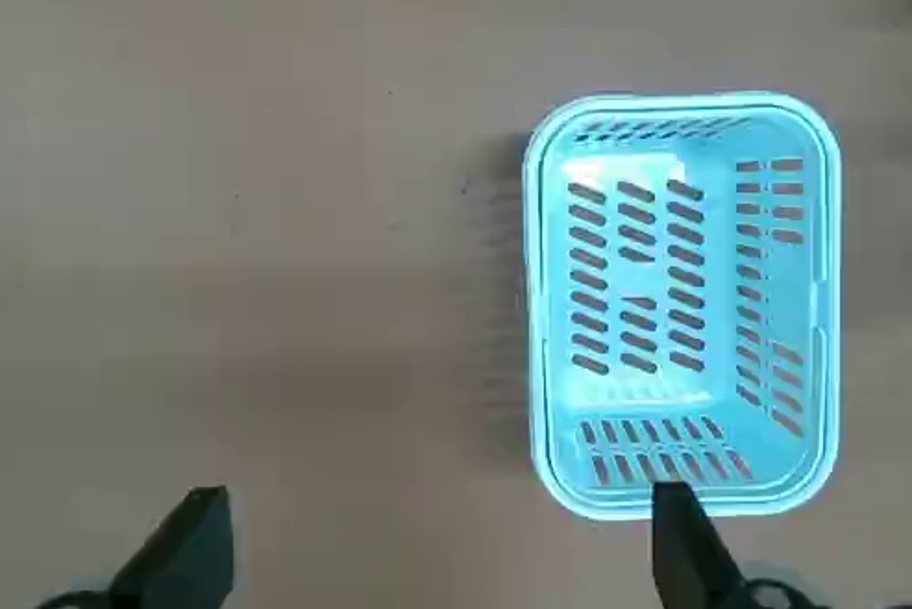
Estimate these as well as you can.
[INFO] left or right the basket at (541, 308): right
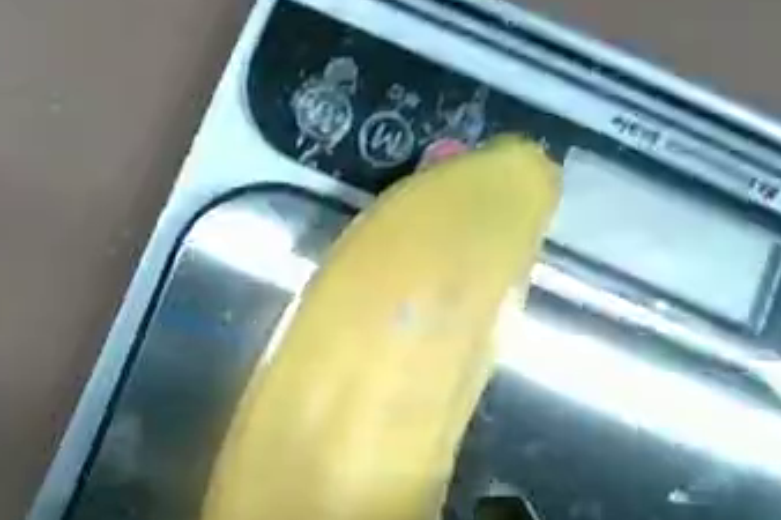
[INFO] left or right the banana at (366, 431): right
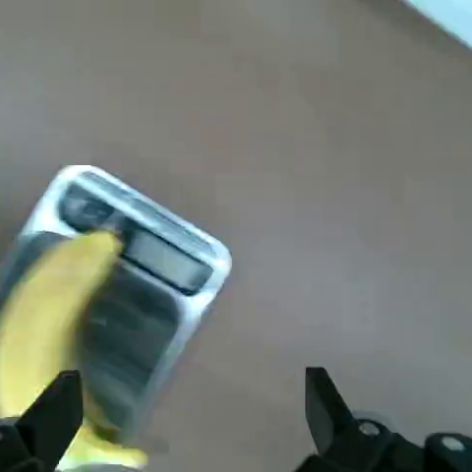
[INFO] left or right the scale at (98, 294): left
